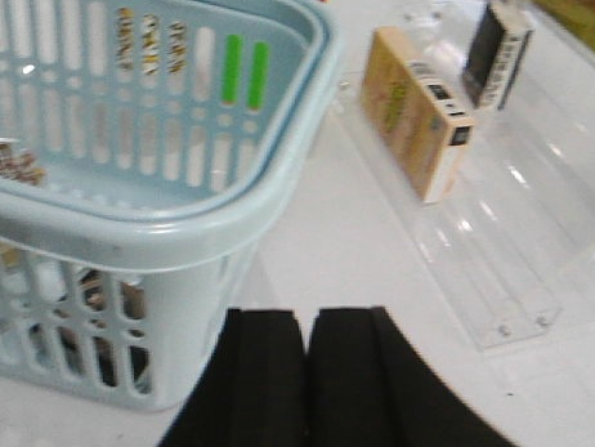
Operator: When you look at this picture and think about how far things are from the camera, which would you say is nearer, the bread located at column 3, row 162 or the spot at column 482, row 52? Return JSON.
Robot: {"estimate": "bread located at column 3, row 162"}
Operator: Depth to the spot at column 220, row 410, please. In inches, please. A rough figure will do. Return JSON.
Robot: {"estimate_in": 3}
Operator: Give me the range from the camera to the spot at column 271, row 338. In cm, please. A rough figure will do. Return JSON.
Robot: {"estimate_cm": 10}
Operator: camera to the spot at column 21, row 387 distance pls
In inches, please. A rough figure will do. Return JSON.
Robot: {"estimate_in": 15}
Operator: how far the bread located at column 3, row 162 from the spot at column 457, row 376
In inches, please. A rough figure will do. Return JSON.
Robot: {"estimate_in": 13}
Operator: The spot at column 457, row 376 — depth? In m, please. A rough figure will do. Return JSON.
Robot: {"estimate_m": 0.42}
